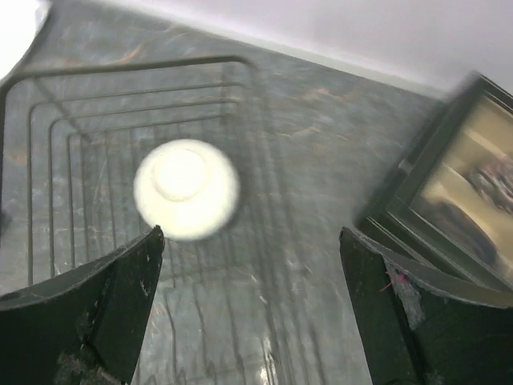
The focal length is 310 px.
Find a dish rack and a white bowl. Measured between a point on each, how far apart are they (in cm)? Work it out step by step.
Dish rack: at (82, 126), depth ≈ 41.4 cm
White bowl: at (186, 182), depth ≈ 31.2 cm
Offset in the image plane ≈ 17.9 cm
Depth offset = 41.4 - 31.2 = 10.2 cm
Distance = √(offset in the image plane² + depth offset²) = √(17.9² + 10.2²) = 20.6 cm
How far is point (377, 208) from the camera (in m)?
0.36
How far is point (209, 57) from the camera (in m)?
0.46
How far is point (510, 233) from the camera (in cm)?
35.7
